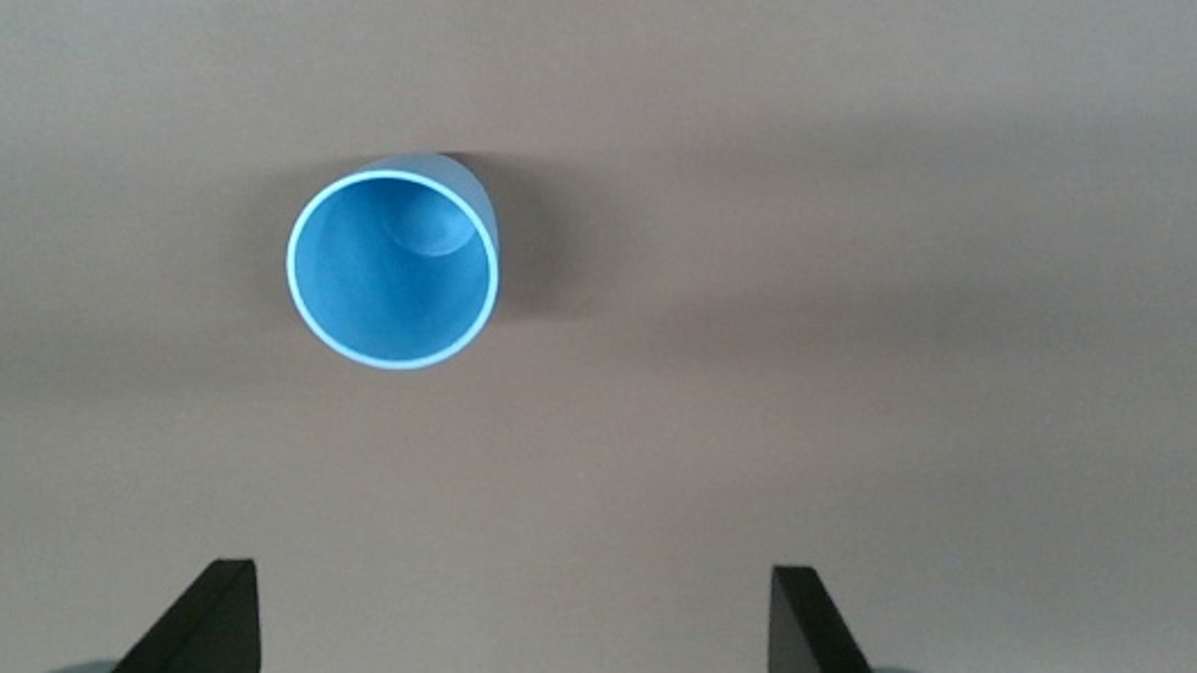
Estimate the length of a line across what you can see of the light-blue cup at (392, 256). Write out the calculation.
Physical size ≈ 8.1 cm
Edges: (392, 158), (392, 368)
Size in the image = 368 - 158 = 210 px
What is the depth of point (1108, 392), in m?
0.46
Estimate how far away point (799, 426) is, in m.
0.46
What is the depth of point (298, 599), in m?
0.49
